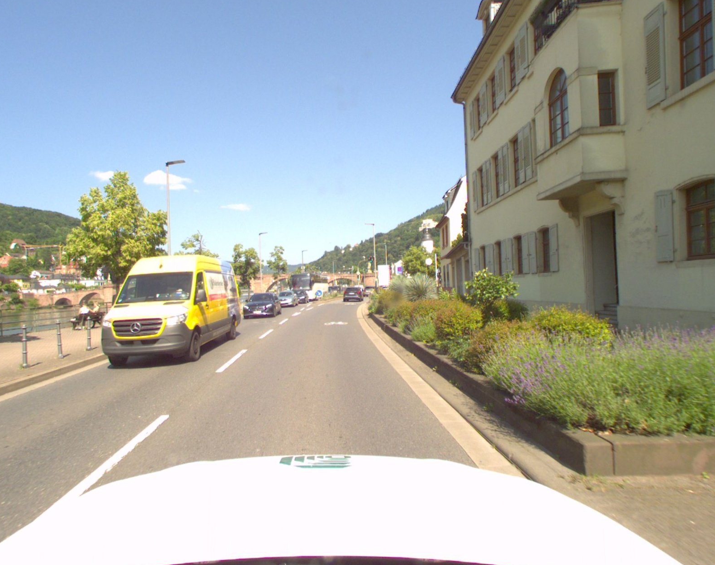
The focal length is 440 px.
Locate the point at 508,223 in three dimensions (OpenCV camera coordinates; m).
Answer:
(5.98, -2.34, 18.68)

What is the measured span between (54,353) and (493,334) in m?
11.3

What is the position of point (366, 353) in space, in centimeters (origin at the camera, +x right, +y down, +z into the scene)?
(15, 158, 990)

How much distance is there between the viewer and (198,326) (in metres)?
9.91

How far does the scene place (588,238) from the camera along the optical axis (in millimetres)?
13101

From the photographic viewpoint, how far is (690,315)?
30.6 ft

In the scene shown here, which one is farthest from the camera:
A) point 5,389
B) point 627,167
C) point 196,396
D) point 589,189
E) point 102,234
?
point 102,234

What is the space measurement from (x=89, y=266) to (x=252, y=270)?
23.5 metres

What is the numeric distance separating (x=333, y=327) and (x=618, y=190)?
10.4 m

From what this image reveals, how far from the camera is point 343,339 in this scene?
12890 millimetres

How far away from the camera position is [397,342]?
11636 mm

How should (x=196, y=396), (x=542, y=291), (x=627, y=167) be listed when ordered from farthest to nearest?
(x=542, y=291) → (x=627, y=167) → (x=196, y=396)

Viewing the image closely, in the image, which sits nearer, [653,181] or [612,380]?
[612,380]

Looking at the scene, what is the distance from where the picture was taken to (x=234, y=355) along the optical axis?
34.0ft

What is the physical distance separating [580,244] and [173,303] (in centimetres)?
1120

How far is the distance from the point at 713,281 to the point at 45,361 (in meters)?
14.1

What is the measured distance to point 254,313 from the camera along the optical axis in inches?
975

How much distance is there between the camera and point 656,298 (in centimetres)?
1029

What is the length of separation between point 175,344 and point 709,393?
336 inches

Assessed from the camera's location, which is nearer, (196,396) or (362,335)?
(196,396)

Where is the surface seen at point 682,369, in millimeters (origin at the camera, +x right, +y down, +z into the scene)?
(2604, 698, 3877)

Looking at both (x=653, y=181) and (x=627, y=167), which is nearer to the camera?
(x=653, y=181)

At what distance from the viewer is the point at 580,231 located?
13.3m
